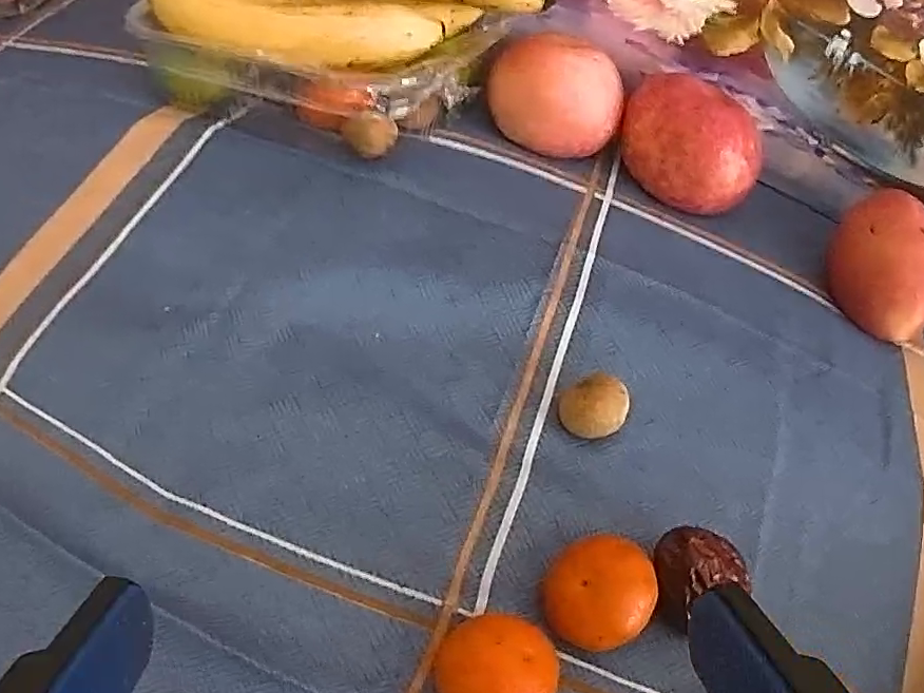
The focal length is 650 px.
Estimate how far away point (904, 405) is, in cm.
26.2
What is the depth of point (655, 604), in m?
0.185
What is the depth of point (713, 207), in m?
0.301
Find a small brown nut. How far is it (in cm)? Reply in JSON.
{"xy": [594, 404], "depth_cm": 23.0}
